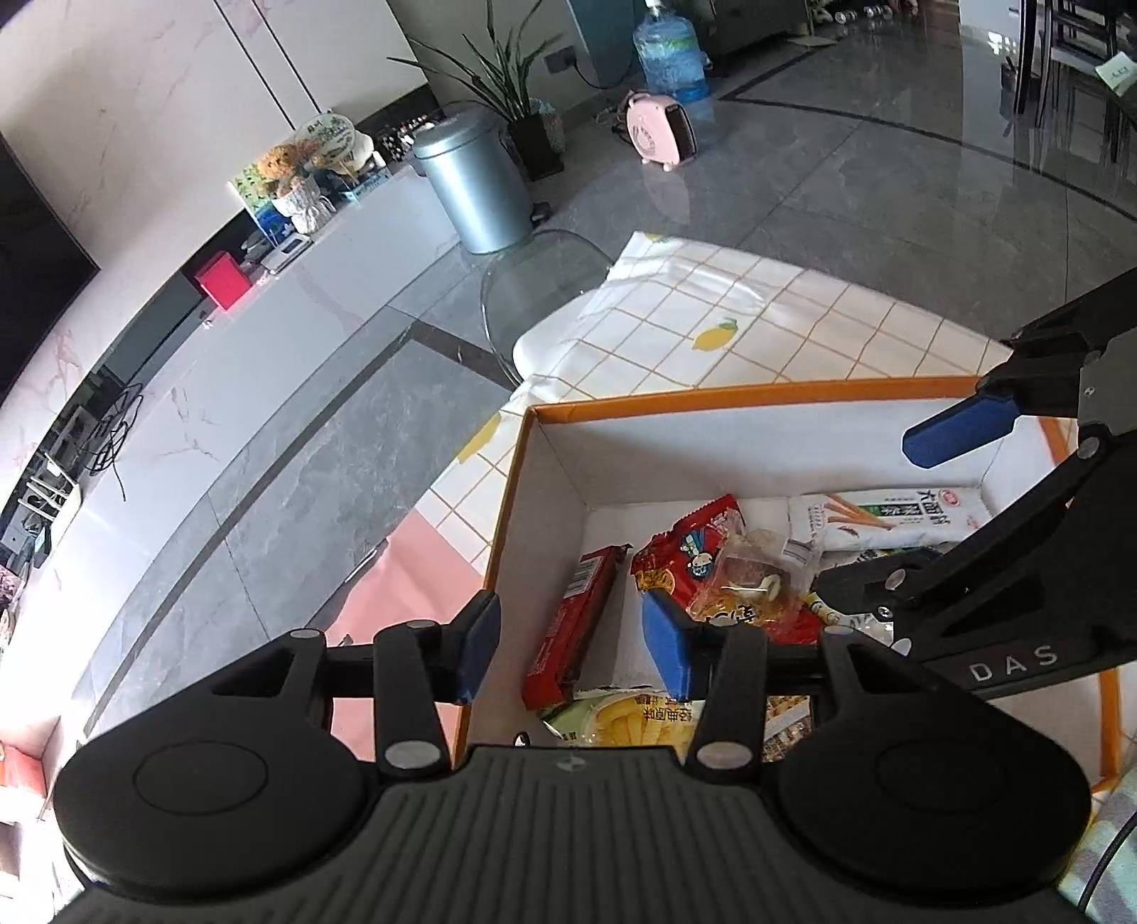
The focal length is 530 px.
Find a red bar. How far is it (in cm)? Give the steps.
Position in the image: (568, 626)
Edges: (554, 617), (593, 633)
Span in the image = √((593 − 554)² + (633 − 617)²) = 42 px
Real span ≈ 2.3 cm
Distance = focal length × real span / span in the image = 530 × 2.3 / 42 = 29.0 cm
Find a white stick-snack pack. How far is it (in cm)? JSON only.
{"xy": [887, 514], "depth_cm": 26.5}
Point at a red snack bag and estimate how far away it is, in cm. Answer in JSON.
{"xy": [681, 561], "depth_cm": 29.4}
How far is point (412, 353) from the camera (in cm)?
130.0
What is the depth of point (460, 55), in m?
1.388
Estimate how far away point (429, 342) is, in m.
1.301
